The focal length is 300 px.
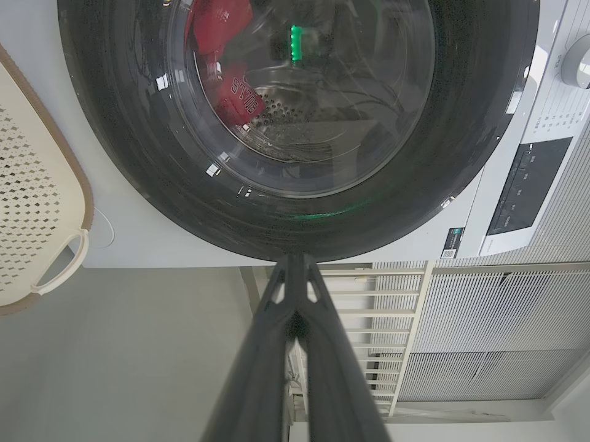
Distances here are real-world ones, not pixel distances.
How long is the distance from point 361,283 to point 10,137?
162.5 centimetres

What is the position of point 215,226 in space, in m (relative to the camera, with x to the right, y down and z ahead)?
(-0.116, 0.009, 0.439)

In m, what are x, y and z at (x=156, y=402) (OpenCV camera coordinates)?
(-0.418, 0.550, 0.868)

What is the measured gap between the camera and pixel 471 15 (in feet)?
0.970

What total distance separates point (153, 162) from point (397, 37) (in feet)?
1.106

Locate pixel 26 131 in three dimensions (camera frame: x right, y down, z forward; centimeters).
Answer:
(-35.8, -12.1, 39.4)

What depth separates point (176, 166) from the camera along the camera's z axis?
0.412 meters

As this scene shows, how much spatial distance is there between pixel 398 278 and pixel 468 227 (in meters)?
1.305

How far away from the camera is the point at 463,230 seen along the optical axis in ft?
1.418

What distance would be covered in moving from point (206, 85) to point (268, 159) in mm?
132

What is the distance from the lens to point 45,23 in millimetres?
357

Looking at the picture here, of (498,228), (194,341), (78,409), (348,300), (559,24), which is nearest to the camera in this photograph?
(559,24)

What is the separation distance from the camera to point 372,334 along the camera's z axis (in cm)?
193.5

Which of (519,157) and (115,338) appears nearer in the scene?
(519,157)

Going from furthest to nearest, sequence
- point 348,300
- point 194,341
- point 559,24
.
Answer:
point 348,300, point 194,341, point 559,24

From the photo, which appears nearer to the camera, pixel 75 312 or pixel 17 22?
pixel 17 22

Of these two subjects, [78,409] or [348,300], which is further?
[348,300]

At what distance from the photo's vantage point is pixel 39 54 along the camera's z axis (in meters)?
0.372

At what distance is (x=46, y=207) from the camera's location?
1.473ft

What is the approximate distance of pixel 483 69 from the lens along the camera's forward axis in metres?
0.311

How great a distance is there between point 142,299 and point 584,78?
3.149ft

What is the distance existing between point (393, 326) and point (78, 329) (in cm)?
176.4

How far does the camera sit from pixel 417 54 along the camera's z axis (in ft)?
1.154
